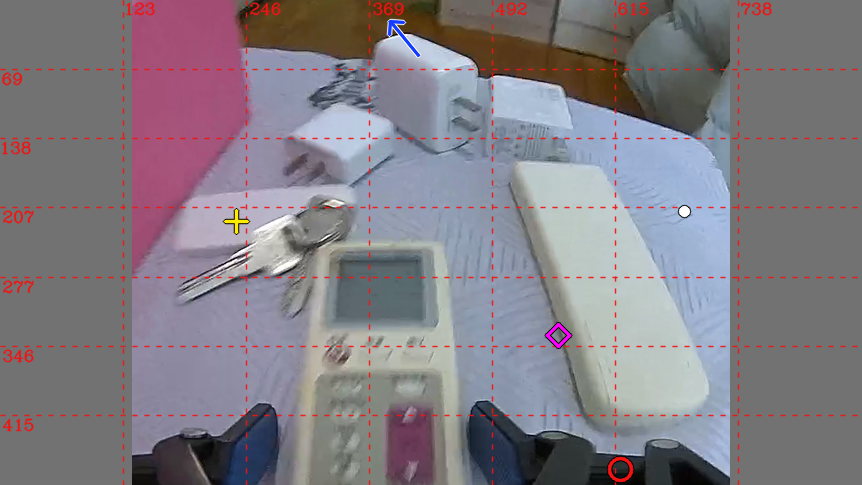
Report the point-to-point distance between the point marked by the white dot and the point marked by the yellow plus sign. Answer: 23.9 centimeters
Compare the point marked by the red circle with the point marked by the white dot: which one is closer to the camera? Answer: the point marked by the red circle
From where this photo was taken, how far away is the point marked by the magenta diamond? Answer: 19.1 centimeters
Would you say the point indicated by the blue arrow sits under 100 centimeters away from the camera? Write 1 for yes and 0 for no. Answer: 0
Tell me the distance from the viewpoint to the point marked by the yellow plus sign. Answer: 22.2 centimeters
